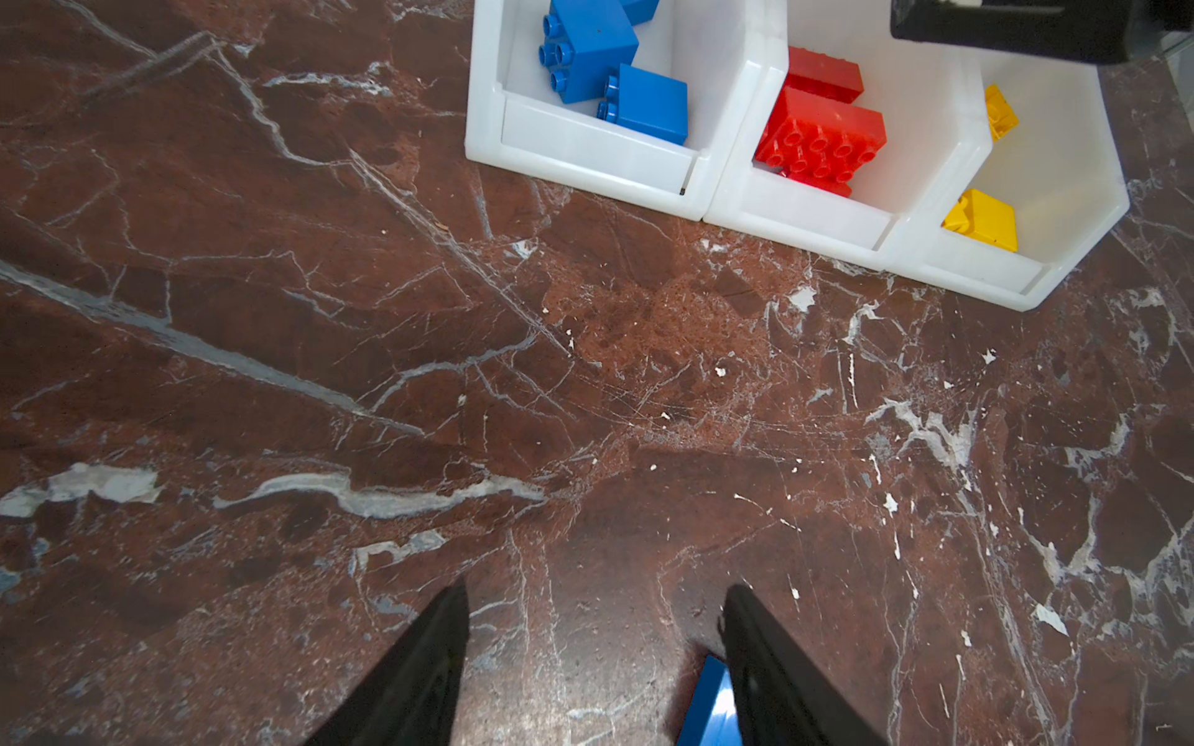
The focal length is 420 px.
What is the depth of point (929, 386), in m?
0.276
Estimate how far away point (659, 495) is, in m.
0.210
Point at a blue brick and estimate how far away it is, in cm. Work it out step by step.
Pixel: (644, 104)
Opposite edges: (605, 89), (687, 115)
Size in the image = sqrt((687 - 605)^2 + (115 - 89)^2) = 86 px
Actual size: about 4.5 cm
Depth = focal length * actual size / size in the image = 420 * 4.5 / 86 = 22.0 cm
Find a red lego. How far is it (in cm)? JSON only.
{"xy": [823, 76], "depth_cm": 25.9}
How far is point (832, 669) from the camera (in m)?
0.216
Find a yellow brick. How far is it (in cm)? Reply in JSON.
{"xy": [1005, 128], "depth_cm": 28.5}
